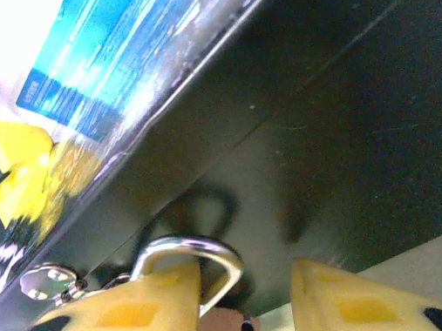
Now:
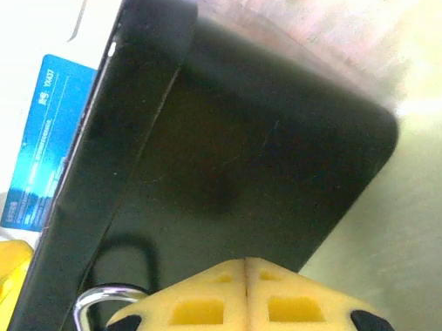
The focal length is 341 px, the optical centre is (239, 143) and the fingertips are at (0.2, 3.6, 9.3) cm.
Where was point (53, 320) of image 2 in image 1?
[98, 249]
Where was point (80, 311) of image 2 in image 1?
[149, 256]
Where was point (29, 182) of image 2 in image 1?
[56, 65]
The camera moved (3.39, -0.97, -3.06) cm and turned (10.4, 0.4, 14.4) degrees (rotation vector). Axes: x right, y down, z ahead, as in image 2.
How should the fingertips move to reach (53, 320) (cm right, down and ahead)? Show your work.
Match in image 1: (98, 249)
Lens distortion: small
With the camera's turn undone = (98, 249) rotated by (-10.4, -0.4, -14.4) degrees = (124, 358)
Parallax in x = 124 − 53 = 71 px
Pixels from centre = 124 − 239 = -115 px
Depth = (focal length × move right − pixels from centre × move ahead) ÷ parallax = (341 × 3.39 − (-115) × (-3.06)) ÷ 71 = (1155.99 − 351.9) ÷ 71 = 804.09 ÷ 71 = 11.3 cm
Right of the camera = (x − centre x) × depth ÷ focal length = (53 − 239) × 11.3 ÷ 341 = -6.2 cm
Down from the camera = (y − centre y) × depth ÷ focal length = (320 − 143) × 11.3 ÷ 341 = 5.9 cm
From the fingertips = (right, down, depth) − fingertips = (-6.2, 5.9, 11.3) − (0.2, 3.6, 9.3) = (-6.4, 2.3, 2.0) cm
Would the fingertips close on that exact spot? no
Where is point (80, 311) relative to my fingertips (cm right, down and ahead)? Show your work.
Match in image 1: (149, 256)
Lens distortion: small
With the camera's turn undone = (149, 256) rotated by (-10.4, -0.4, -14.4) degrees = (180, 351)
Parallax in x = 180 − 80 = 100 px
Pixels from centre = 180 − 239 = -59 px
Depth = (focal length × move right − pixels from centre × move ahead) ÷ parallax = (341 × 3.39 − (-59) × (-3.06)) ÷ 100 = (1155.99 − 180.54) ÷ 100 = 975.45 ÷ 100 = 9.8 cm
Right of the camera = (x − centre x) × depth ÷ focal length = (80 − 239) × 9.8 ÷ 341 = -4.6 cm
Down from the camera = (y − centre y) × depth ÷ focal length = (311 − 143) × 9.8 ÷ 341 = 4.8 cm
From the fingertips = (right, down, depth) − fingertips = (-4.6, 4.8, 9.8) − (0.2, 3.6, 9.3) = (-4.8, 1.2, 0.5) cm
Would the fingertips close on that exact spot? maybe
